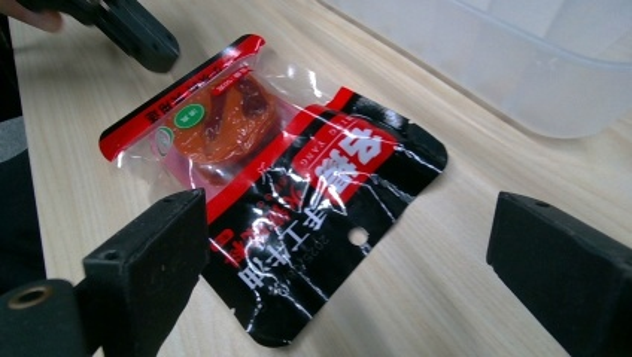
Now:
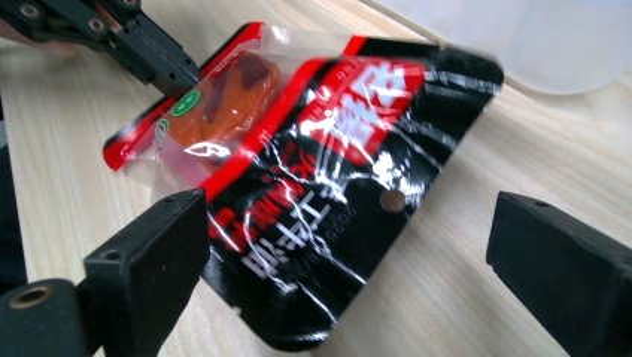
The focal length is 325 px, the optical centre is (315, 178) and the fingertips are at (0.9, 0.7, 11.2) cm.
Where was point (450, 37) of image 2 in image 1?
[460, 79]
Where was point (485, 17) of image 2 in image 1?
[493, 66]
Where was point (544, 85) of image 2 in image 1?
[543, 129]
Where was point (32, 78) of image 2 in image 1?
[48, 76]
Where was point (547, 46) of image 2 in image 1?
[548, 96]
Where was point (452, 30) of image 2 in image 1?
[462, 73]
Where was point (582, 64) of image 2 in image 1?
[578, 113]
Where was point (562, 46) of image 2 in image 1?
[561, 97]
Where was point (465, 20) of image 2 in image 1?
[474, 66]
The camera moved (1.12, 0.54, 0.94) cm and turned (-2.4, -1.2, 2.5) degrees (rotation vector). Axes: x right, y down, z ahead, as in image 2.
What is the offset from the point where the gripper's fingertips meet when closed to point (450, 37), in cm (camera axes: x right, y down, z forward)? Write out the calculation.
In image 1: (460, 79)
Lens distortion: small
With the camera's turn undone = (460, 79) rotated by (2.4, 1.2, -2.5) degrees = (466, 56)
Disparity in y = 56 - 37 = 19 px
Pixels from centre = 56 - 178 = -122 px
Depth = (focal length * move down - pixels from centre * move ahead) / disparity = (325 * 0.54 - (-122) * 0.94) / 19 = (175.5 - (-114.68)) / 19 = 290.18 / 19 = 15.3 cm
Right of the camera = (x - centre x) * depth / focal length = (450 - 315) * 15.3 / 325 = 6.4 cm
Down from the camera = (y - centre y) * depth / focal length = (37 - 178) * 15.3 / 325 = -6.6 cm
Offset = (right, down, depth) - fingertips = (6.4, -6.6, 15.3) - (0.9, 0.7, 11.2) = (5.5, -7.3, 4.1) cm
If I closed now, would that point be between the fingertips? no
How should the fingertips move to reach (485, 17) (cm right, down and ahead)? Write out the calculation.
In image 1: (493, 66)
Lens distortion: small
With the camera's turn undone = (493, 66) rotated by (2.4, 1.2, -2.5) degrees = (499, 41)
Disparity in y = 41 - 17 = 24 px
Pixels from centre = 41 - 178 = -137 px
Depth = (focal length * move down - pixels from centre * move ahead) / disparity = (325 * 0.54 - (-137) * 0.94) / 24 = (175.5 - (-128.78)) / 24 = 304.28 / 24 = 12.7 cm
Right of the camera = (x - centre x) * depth / focal length = (485 - 315) * 12.7 / 325 = 6.6 cm
Down from the camera = (y - centre y) * depth / focal length = (17 - 178) * 12.7 / 325 = -6.3 cm
Offset = (right, down, depth) - fingertips = (6.6, -6.3, 12.7) - (0.9, 0.7, 11.2) = (5.7, -7.0, 1.5) cm
If I closed now, would that point be between the fingertips? no
